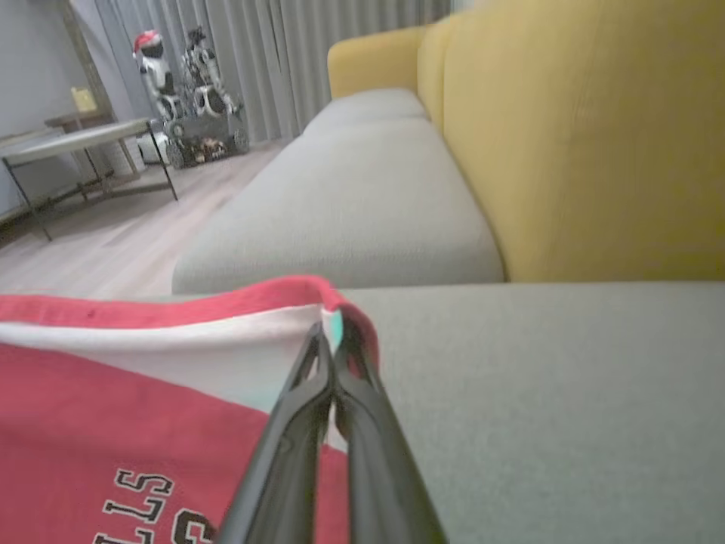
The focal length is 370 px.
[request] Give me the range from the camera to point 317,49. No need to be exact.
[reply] Roughly 3.4 m
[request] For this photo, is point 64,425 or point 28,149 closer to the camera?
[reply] Point 64,425
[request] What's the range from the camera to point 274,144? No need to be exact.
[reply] Roughly 3.4 m
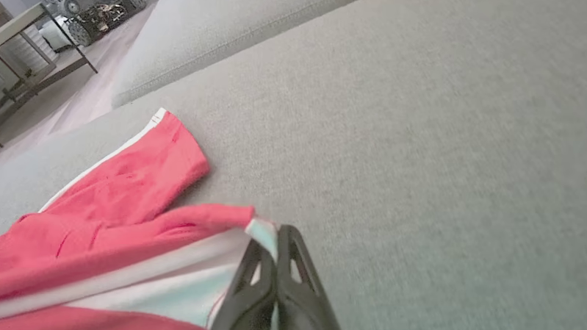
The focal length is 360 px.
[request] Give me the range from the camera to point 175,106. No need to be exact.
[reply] Roughly 0.4 m
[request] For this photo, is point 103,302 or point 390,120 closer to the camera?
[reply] Point 103,302
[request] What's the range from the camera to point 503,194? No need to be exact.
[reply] Roughly 0.2 m
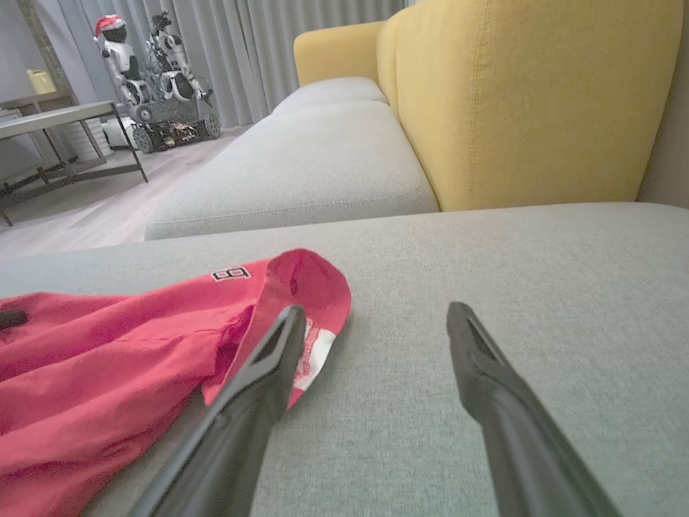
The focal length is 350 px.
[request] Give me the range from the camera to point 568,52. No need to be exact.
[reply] Roughly 0.5 m
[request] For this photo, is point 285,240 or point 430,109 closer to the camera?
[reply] Point 285,240
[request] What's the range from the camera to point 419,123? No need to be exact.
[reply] Roughly 0.9 m
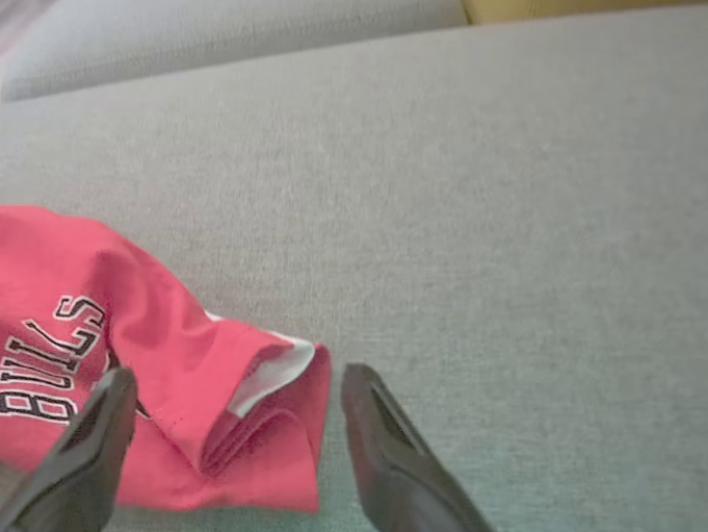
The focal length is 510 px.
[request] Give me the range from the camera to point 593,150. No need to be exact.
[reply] Roughly 0.3 m
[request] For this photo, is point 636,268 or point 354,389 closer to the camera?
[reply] Point 354,389
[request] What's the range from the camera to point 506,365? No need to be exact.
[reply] Roughly 0.2 m
